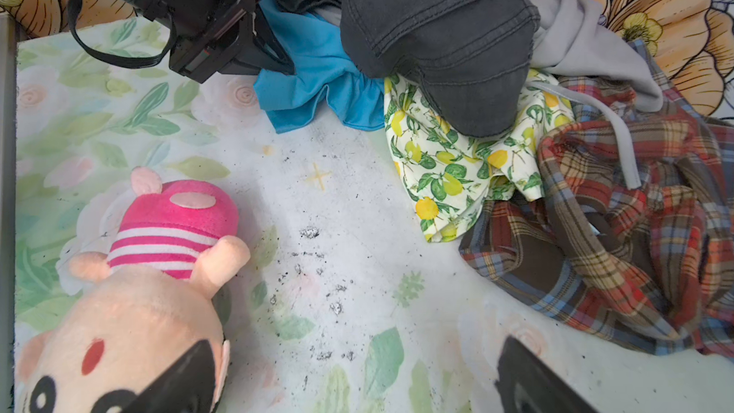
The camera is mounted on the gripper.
The horizontal and vertical correction to target the light grey garment located at x=576, y=45 is twenty-three centimetres to the right and six centimetres up.
The alignment correction needed for the dark grey garment located at x=439, y=18 in the gripper's own frame is seven centimetres to the right and eight centimetres up.
Measured left/right from the fingertips, the plaid cloth located at x=667, y=268 sits twenty-five centimetres to the right.
The approach depth from the fingertips to the lemon-print cloth located at x=457, y=170 is about twenty-four centimetres.
Seen from the wrist camera, the lemon-print cloth located at x=457, y=170 is offset from the fingertips by eleven centimetres to the right.
